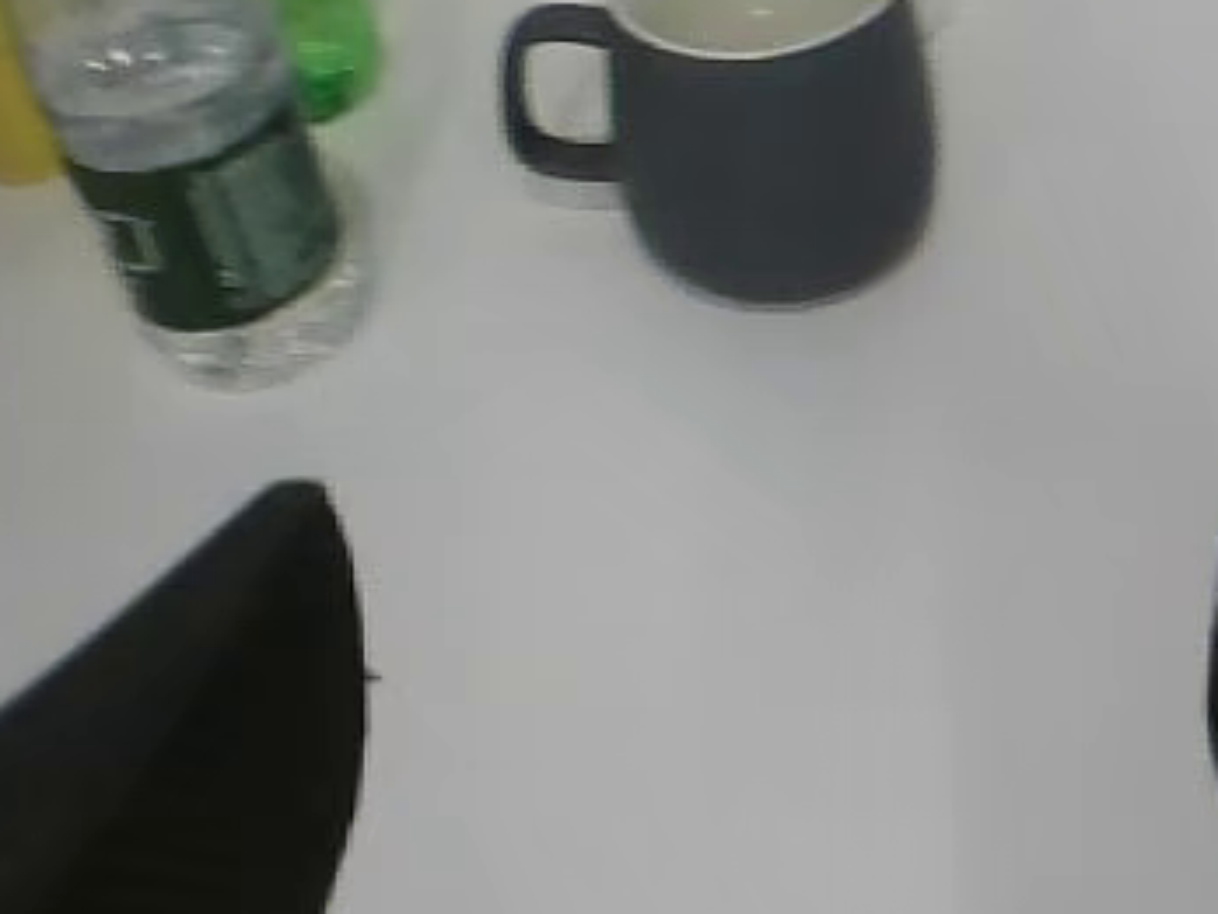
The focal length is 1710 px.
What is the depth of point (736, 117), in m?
0.42
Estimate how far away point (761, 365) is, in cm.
43.9
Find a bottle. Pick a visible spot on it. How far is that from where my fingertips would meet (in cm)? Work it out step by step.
Where the fingertips would meet: at (792, 608), depth ≈ 12.1 cm
Bottle: at (159, 68), depth ≈ 39.1 cm
Forward = object depth - fingertip depth = 39.1 - 12.1 = 27.0 cm
Right of the fingertips ≈ -14.6 cm
Down from the fingertips ≈ -6.6 cm
Total distance = sqrt(forward^2 + right^2 + down^2) = sqrt(27.0^2 + (-14.6)^2 + (-6.6)^2) = 31.4 cm
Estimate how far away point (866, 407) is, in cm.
42.4
